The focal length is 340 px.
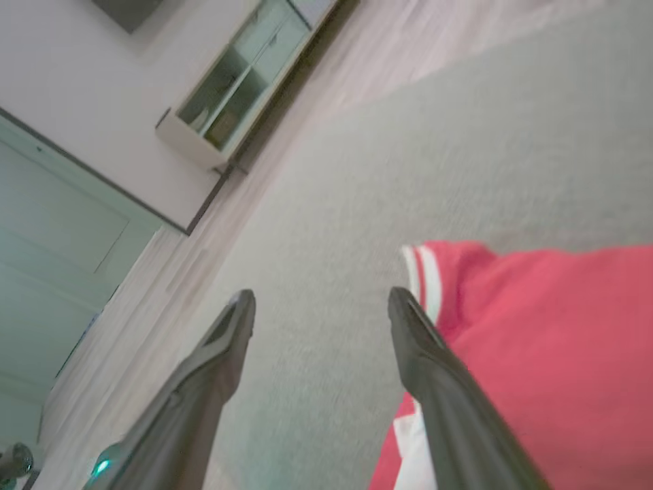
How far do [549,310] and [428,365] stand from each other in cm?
8.6

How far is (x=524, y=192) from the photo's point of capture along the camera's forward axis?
0.702 ft

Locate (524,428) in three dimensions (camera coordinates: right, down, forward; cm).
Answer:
(7.1, 6.6, 11.5)

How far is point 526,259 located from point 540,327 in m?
0.036

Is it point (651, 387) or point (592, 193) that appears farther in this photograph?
point (592, 193)

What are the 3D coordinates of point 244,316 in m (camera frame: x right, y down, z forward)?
(-0.023, 0.020, 0.093)

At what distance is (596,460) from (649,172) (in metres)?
0.146

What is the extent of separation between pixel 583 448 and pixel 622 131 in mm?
178

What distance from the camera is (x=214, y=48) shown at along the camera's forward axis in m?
2.097

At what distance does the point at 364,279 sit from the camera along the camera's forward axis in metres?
0.276

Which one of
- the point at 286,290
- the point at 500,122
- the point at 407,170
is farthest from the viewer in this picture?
the point at 286,290

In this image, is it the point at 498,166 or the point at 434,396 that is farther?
the point at 498,166

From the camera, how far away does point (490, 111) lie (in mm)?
288

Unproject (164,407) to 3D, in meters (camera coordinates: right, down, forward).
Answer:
(-0.032, 0.032, 0.063)

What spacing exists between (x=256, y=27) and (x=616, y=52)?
237.6 centimetres

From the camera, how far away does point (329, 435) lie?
0.736ft

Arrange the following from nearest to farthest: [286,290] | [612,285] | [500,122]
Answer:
1. [612,285]
2. [500,122]
3. [286,290]

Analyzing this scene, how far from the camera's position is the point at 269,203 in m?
0.570

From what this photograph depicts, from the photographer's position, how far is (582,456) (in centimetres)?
10.1

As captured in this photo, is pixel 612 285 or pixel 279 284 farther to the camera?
pixel 279 284

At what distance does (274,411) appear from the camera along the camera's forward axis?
279 mm

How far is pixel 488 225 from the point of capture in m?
0.218

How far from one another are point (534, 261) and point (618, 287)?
0.033m
